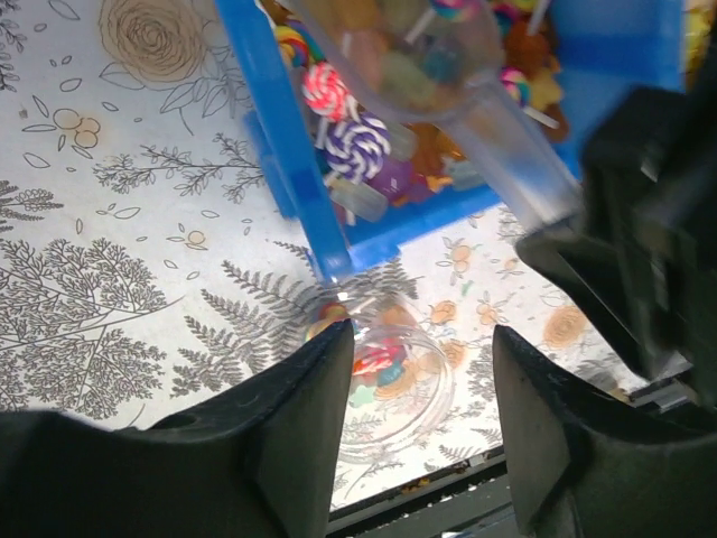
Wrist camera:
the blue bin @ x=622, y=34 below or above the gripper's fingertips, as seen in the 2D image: above
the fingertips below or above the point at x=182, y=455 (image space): above
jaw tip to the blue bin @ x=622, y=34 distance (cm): 13.7
